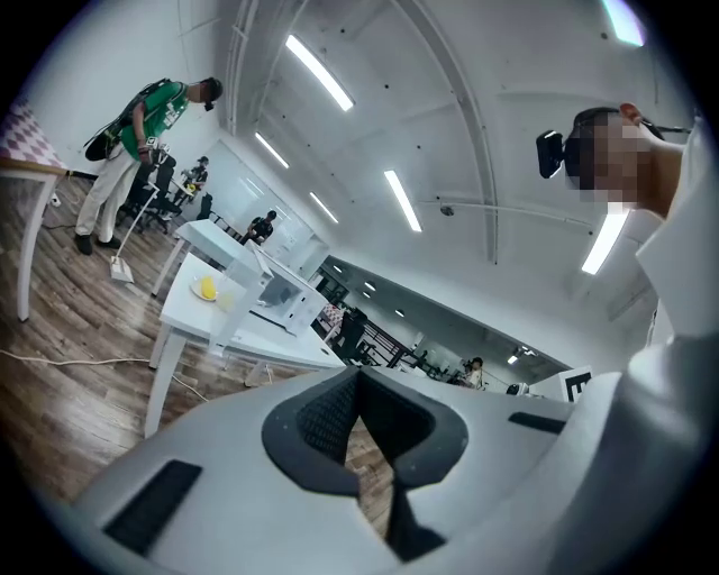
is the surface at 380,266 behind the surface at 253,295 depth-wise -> Yes
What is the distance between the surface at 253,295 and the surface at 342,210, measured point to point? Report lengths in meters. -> 6.33
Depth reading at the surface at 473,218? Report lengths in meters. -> 2.66
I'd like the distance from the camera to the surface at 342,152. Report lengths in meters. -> 3.51
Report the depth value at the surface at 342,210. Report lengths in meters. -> 6.00
